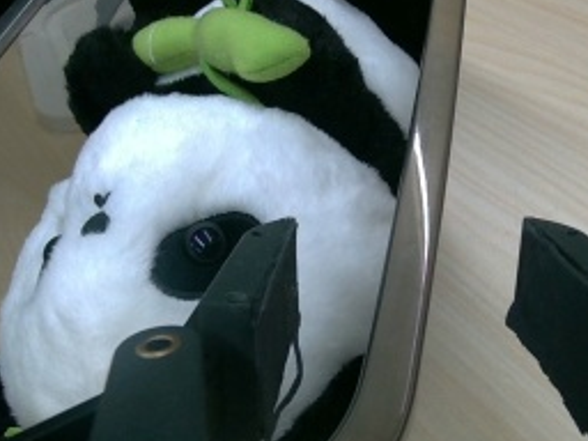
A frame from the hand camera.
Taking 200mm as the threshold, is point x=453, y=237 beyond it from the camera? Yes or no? yes
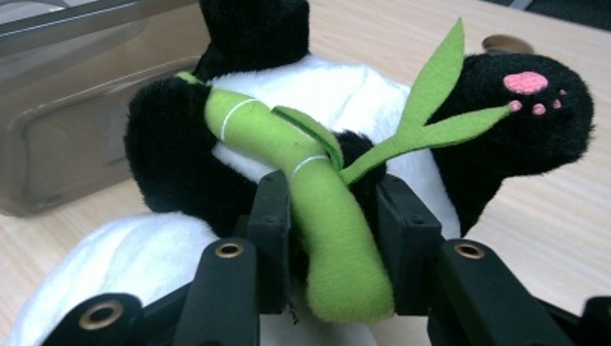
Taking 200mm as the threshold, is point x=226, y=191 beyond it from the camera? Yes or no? no
